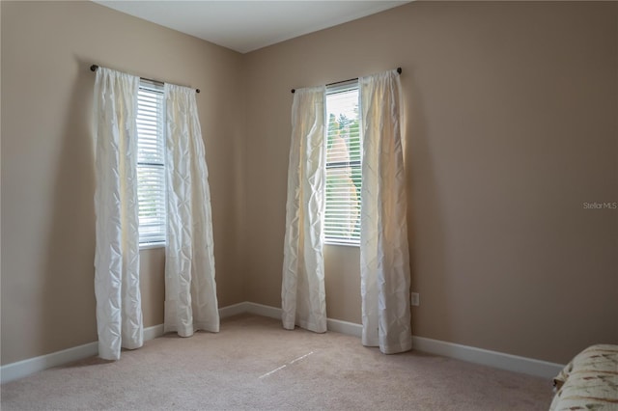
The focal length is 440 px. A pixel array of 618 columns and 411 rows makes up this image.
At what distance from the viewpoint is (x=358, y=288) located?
3969 millimetres

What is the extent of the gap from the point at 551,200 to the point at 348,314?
195 cm

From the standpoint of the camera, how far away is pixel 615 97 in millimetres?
2773

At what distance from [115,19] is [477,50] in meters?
2.93

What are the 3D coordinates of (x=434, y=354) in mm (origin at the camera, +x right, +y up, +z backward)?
(988, -1179, -3479)

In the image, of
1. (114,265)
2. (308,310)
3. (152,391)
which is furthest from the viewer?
(308,310)

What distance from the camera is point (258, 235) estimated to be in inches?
186

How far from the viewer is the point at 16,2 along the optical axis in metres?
3.07

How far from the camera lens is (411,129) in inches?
142

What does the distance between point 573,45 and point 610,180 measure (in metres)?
0.93

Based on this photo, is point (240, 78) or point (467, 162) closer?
point (467, 162)

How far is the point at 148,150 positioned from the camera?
12.8 feet

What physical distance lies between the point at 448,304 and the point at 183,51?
3318 millimetres

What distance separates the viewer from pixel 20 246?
312 cm

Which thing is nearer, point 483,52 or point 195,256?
point 483,52

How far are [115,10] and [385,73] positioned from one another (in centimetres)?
232

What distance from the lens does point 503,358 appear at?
3.19 metres

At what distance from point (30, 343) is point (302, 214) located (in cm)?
238

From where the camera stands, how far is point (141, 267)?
389cm

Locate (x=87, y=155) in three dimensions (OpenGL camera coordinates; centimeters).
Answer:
(-175, 39, -347)

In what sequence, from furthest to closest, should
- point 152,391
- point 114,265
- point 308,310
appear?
point 308,310 → point 114,265 → point 152,391

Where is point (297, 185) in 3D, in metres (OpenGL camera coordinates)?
(-0.11, 0.19, -4.20)

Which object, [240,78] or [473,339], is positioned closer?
[473,339]
